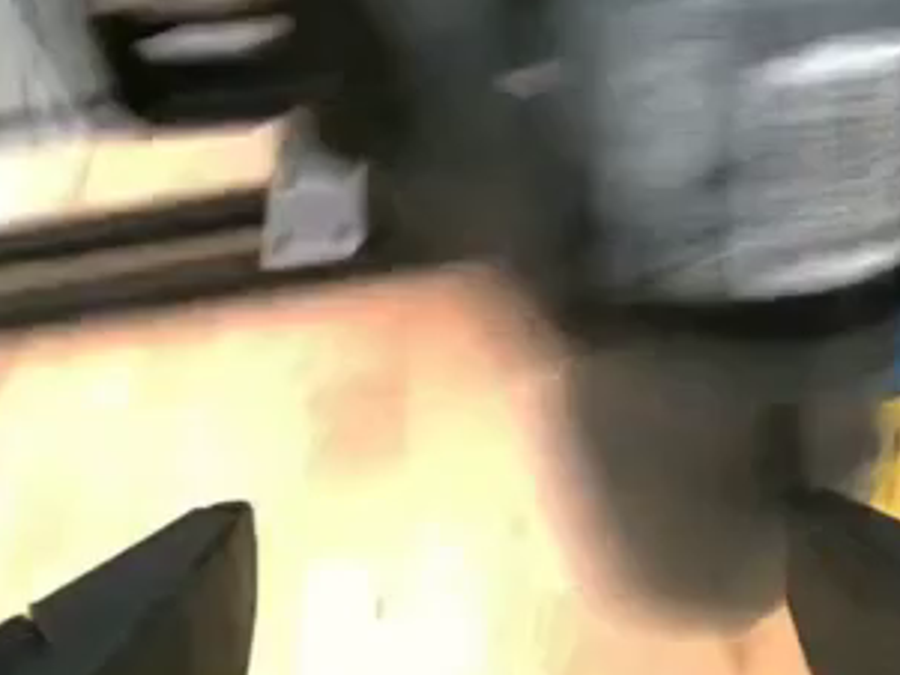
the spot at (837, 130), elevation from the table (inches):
11
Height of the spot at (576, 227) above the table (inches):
10
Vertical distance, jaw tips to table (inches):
9
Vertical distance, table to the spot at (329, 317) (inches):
0
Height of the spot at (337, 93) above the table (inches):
10
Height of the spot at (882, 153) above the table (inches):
11
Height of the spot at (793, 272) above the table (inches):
10
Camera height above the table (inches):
13
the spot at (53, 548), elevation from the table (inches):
0
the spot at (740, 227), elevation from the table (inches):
10
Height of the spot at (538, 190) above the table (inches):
11
